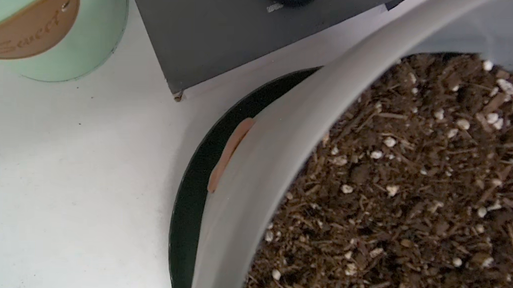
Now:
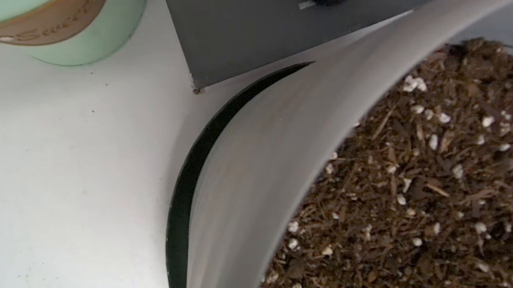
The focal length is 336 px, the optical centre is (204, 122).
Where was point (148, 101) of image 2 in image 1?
[132, 111]
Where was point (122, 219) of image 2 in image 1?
[110, 228]
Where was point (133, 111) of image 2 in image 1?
[118, 122]
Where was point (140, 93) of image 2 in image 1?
[124, 104]
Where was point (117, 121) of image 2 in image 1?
[103, 132]
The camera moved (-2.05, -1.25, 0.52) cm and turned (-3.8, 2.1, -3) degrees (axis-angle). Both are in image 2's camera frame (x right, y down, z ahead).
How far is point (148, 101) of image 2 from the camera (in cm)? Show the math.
In image 1: (132, 111)
Lens distortion: small
Without the rotation = (132, 111) rotated by (3.8, -2.1, 3) degrees = (120, 84)
Disparity in x = 120 − 148 = -28 px
Pixels from centre = 120 − 204 = -84 px
Depth = (focal length × move right − pixels from centre × move ahead) / disparity = (336 × (-2.05) − (-84) × 0.52) / (-28) = (-688.8 − (-43.68)) / (-28) = -645.12 / (-28) = 23.0 cm
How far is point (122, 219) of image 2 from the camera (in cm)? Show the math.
In image 1: (110, 228)
Lens distortion: small, but non-square pixels can throw off triangulation
Depth ≈ 23.0 cm
